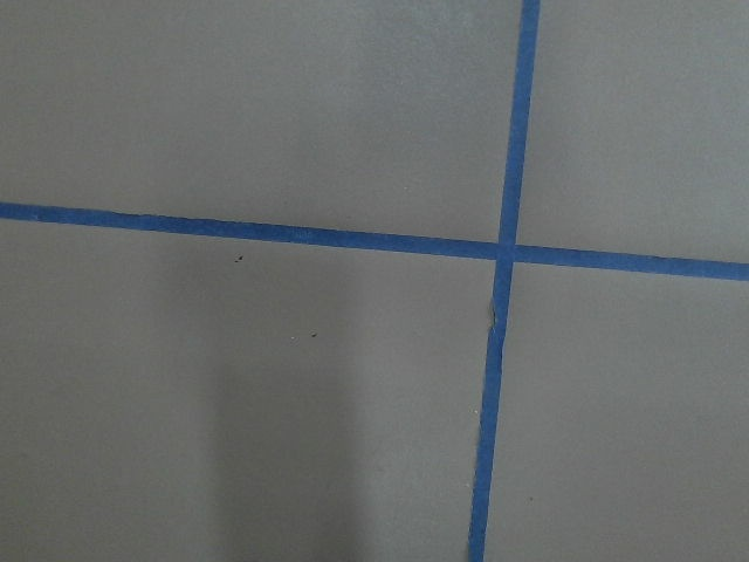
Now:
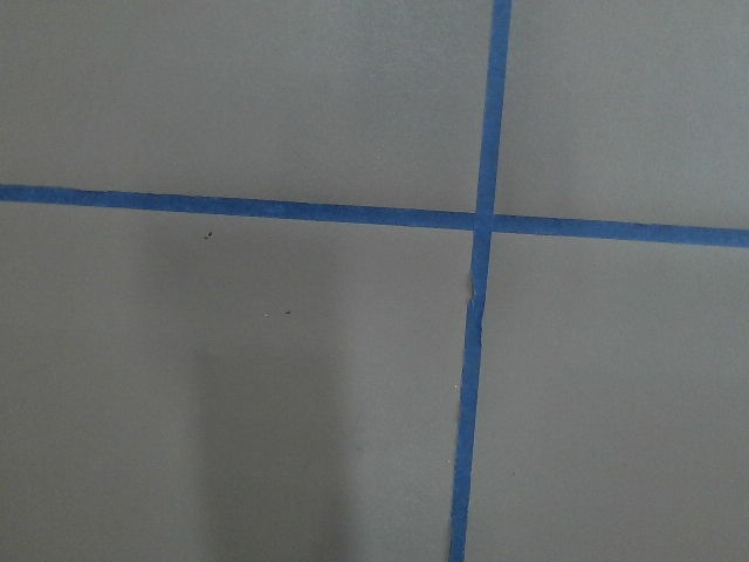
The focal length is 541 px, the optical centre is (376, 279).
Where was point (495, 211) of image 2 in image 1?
[517, 242]
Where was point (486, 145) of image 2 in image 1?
[509, 178]
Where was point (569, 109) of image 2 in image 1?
[590, 145]
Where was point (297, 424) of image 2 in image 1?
[320, 444]
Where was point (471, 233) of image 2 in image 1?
[493, 262]
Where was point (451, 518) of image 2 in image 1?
[468, 540]
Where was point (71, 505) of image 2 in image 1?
[97, 519]
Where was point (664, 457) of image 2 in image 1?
[679, 485]
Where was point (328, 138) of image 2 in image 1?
[356, 168]
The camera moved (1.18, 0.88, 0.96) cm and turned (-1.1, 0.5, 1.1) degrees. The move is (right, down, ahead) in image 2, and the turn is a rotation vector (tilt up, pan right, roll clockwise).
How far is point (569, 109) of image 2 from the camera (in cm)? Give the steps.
Same point in image 1: (590, 145)
Lens distortion: small
Without the rotation = (590, 145) rotated by (1.1, -0.5, -1.1) degrees = (583, 130)
Disparity in y = 130 − 109 = 21 px
Pixels from centre = 130 − 279 = -149 px
Depth = (focal length × move down − pixels from centre × move ahead) / disparity = (541 × 0.88 − (-149) × 0.96) / 21 = (476.08 − (-143.04)) / 21 = 619.12 / 21 = 29.5 cm
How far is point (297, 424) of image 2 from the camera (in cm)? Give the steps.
Same point in image 1: (320, 444)
Lens distortion: small
Without the rotation = (320, 444) rotated by (1.1, -0.5, -1.1) degrees = (319, 434)
Disparity in x = 319 − 297 = 22 px
Pixels from centre = 319 − 376 = -57 px
Depth = (focal length × move right − pixels from centre × move ahead) / disparity = (541 × 1.18 − (-57) × 0.96) / 22 = (638.38 − (-54.72)) / 22 = 693.1 / 22 = 31.5 cm
